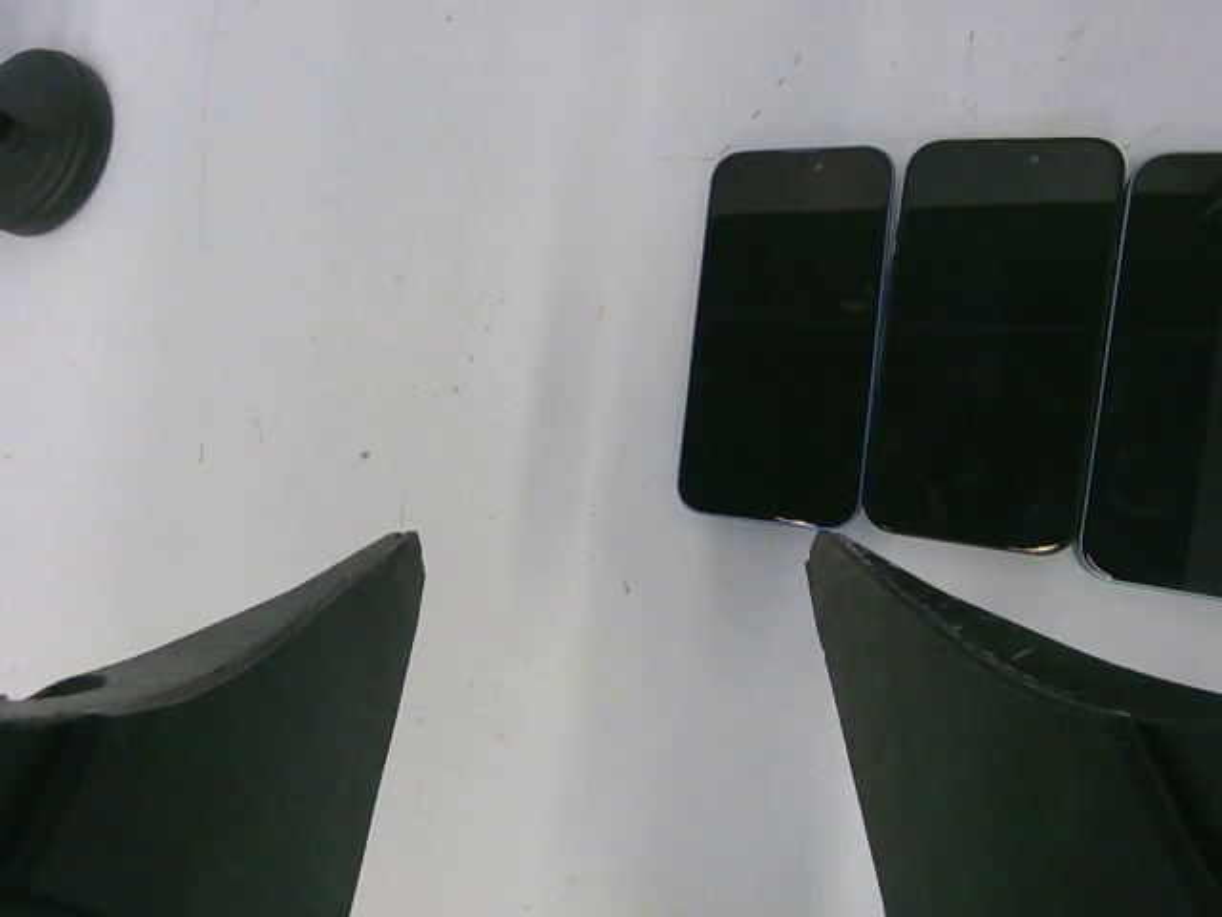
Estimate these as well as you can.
<question>Work out how far the phones is from the camera's viewpoint. No need to be exact. Tell me briefly.</question>
<answer>Close to 0.26 m.</answer>
<question>How long is the phones in reality? No need to be exact. Tell me briefly.</question>
<answer>Somewhere around 0.15 m.</answer>
